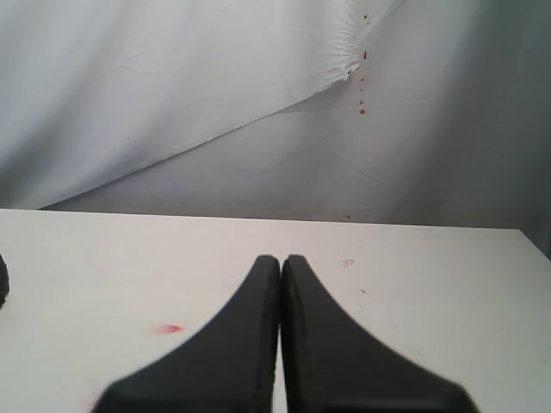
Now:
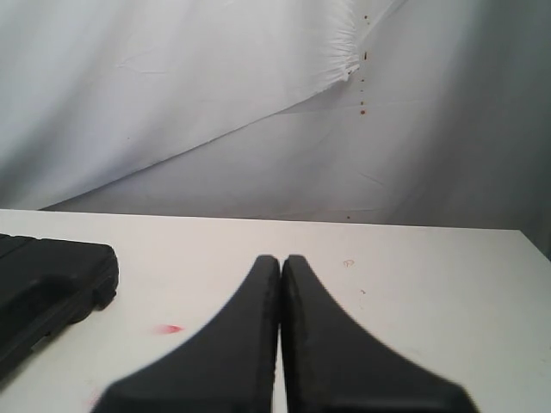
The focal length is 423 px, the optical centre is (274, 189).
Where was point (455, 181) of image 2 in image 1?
[455, 180]
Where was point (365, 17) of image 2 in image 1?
[365, 17]
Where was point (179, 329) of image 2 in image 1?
[179, 328]
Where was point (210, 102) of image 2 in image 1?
[210, 102]
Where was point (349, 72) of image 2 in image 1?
[349, 72]
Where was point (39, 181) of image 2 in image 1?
[39, 180]
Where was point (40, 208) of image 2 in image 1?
[39, 207]
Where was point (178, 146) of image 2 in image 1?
[178, 146]
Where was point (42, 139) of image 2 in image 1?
[42, 139]
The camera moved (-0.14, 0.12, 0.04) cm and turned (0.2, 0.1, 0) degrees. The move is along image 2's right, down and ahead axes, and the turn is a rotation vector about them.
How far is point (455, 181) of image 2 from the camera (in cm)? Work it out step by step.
Same point in image 1: (455, 180)
Lens distortion: small
Corrected for the turn = (455, 180) rotated by (-0.2, -0.1, 0) degrees = (454, 181)
Shift in x = 454 - 455 = -1 px, too small to triangulate
Estimated depth: about 96.1 cm
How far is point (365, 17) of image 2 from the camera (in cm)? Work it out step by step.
Same point in image 1: (365, 17)
Lens distortion: small
Corrected for the turn = (365, 17) rotated by (-0.2, -0.1, 0) degrees = (364, 19)
Shift in y = 19 - 17 = 2 px, too small to triangulate
Estimated depth: about 85.4 cm
